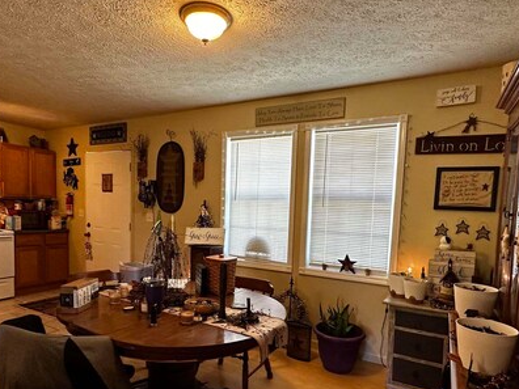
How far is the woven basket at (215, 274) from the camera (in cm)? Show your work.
Endpoints: (217, 254), (217, 297)
Real span ≈ 29.0 cm
Apparent span = 297 - 254 = 43 px
Focal length ≈ 350 px
Distance = focal length · real span / apparent span = 350 · 29.0 / 43 = 236.0 cm
